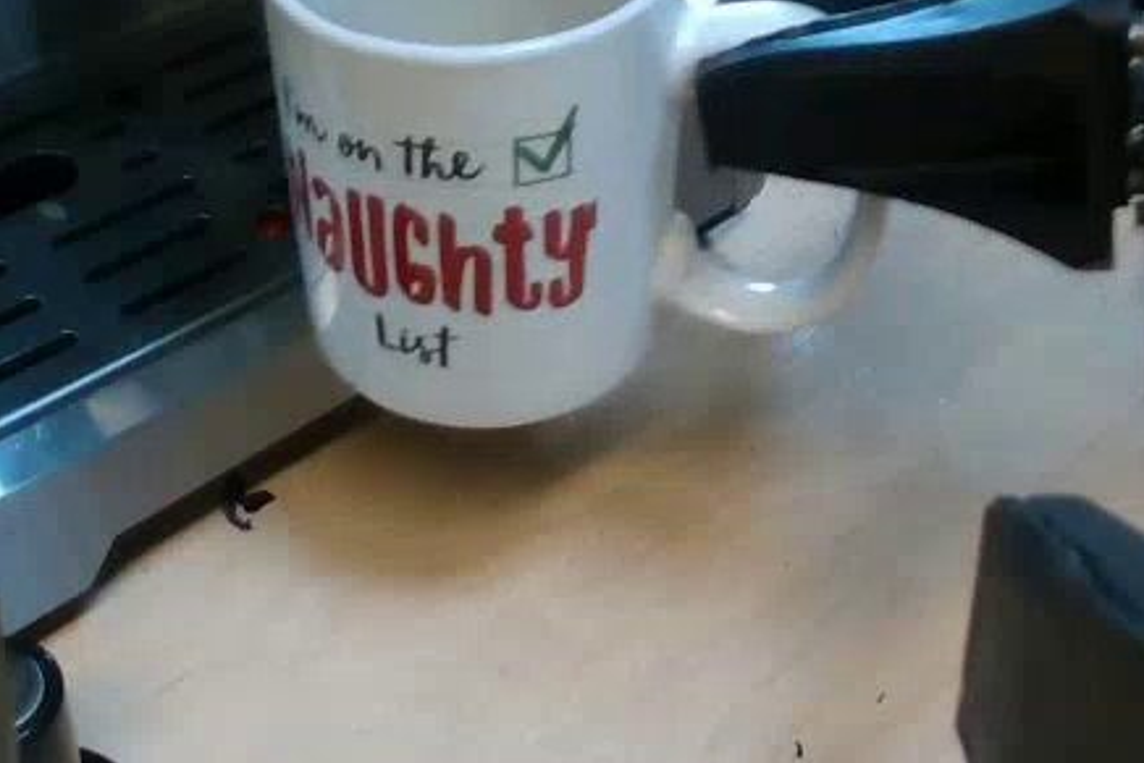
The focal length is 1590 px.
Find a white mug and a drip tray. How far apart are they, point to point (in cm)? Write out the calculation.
White mug: at (447, 294), depth ≈ 30.8 cm
Drip tray: at (108, 352), depth ≈ 36.1 cm
Gap in the image plane ≈ 7.8 cm
Depth gap = 36.1 - 30.8 = 5.3 cm
Total distance = √(gap in the image plane² + depth gap²) = √(7.8² + 5.3²) = 9.4 cm
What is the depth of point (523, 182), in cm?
28.7
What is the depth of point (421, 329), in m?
0.317
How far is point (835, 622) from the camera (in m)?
0.385
